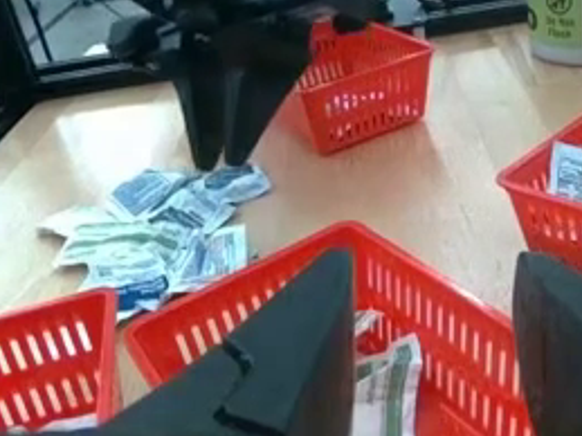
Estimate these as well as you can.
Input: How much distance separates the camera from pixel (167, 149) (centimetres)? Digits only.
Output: 58.9
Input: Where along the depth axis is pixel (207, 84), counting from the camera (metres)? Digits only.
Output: 0.439
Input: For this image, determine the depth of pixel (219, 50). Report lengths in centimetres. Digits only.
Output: 41.9
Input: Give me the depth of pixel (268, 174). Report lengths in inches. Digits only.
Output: 20.2
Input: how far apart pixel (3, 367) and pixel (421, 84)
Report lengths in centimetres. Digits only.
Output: 33.2
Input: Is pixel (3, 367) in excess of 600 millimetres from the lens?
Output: No.
